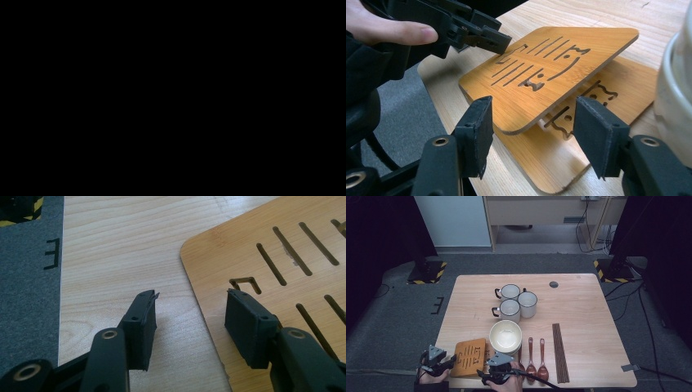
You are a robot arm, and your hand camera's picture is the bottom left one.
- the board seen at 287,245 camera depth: 0.10m
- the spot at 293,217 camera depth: 0.11m
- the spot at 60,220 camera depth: 1.07m
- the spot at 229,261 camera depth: 0.11m
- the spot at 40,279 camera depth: 0.89m
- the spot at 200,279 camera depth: 0.13m
